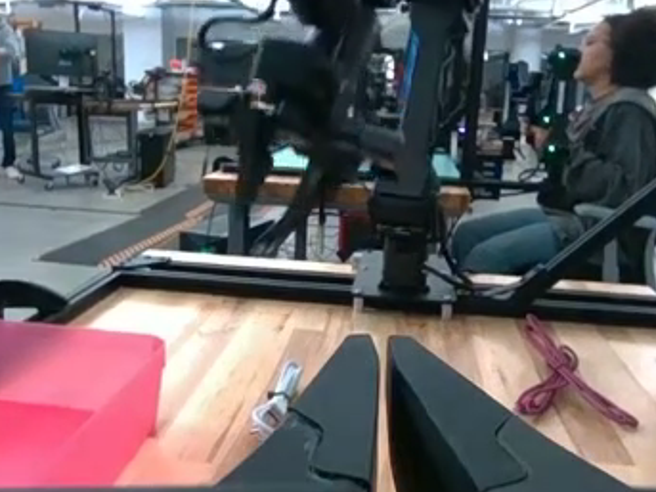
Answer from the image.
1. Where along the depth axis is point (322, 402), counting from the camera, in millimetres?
78 millimetres
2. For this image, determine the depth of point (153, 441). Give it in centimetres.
45.4 centimetres
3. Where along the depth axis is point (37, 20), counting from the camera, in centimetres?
484.5 centimetres
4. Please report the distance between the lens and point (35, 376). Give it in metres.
0.494 metres
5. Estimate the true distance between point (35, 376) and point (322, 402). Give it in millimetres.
484 millimetres
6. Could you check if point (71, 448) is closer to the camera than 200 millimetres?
No
